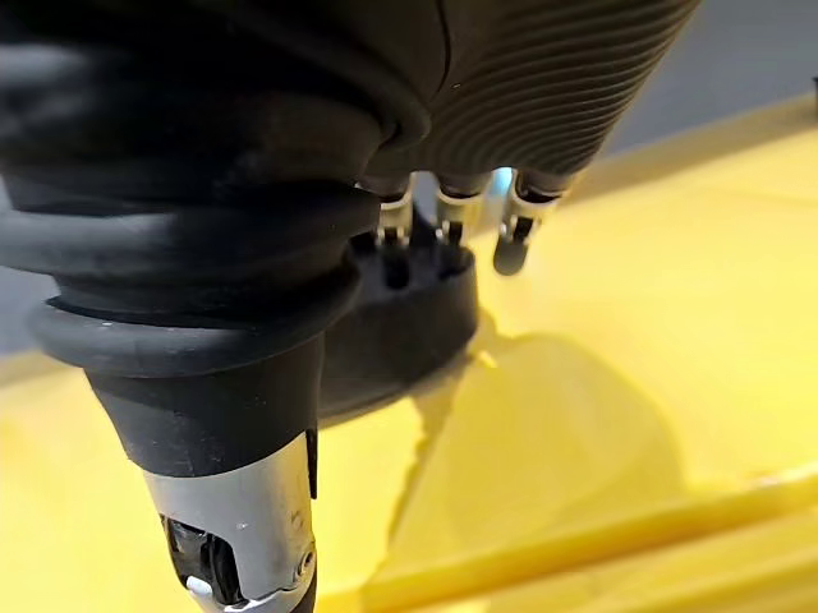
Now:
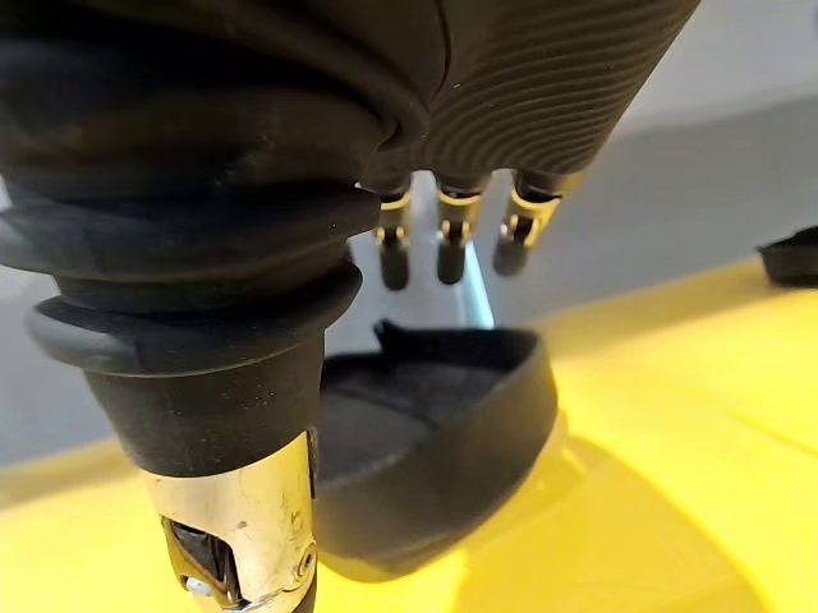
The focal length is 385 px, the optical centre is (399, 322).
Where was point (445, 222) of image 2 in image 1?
on the gripper
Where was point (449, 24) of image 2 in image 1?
on the gripper
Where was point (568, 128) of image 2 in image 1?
on the gripper
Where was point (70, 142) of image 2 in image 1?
on the gripper
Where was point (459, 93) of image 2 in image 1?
on the gripper
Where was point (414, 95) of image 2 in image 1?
on the gripper
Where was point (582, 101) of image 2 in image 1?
on the gripper
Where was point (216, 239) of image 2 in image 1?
on the gripper
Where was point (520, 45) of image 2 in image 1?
on the gripper
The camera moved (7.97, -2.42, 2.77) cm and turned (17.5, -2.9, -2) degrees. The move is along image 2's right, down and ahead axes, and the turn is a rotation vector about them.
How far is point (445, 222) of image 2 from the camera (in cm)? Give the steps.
Match in image 1: it moves with the camera, so can't triangulate
Depth ~ 15.7 cm
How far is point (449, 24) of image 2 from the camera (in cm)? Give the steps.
Match in image 1: it moves with the camera, so can't triangulate
Depth ~ 5.4 cm
